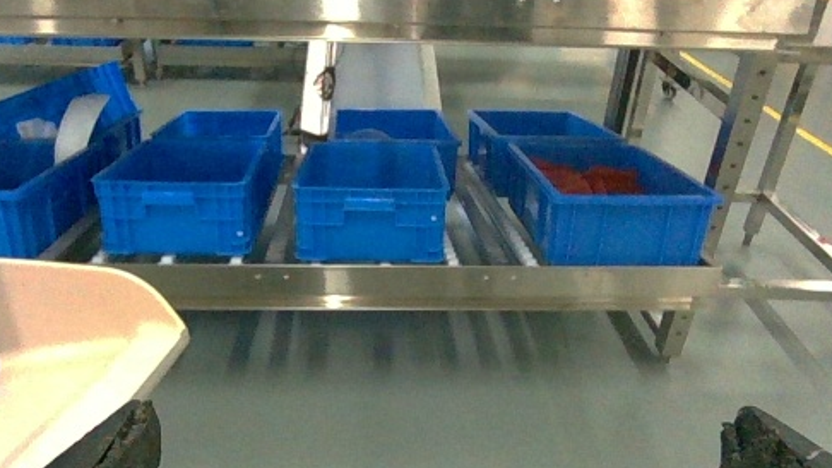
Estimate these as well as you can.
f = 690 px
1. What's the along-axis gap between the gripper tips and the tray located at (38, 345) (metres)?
around 0.172m
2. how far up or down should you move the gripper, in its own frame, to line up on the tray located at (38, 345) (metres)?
down: 0.114m
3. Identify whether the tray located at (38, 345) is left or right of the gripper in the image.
left
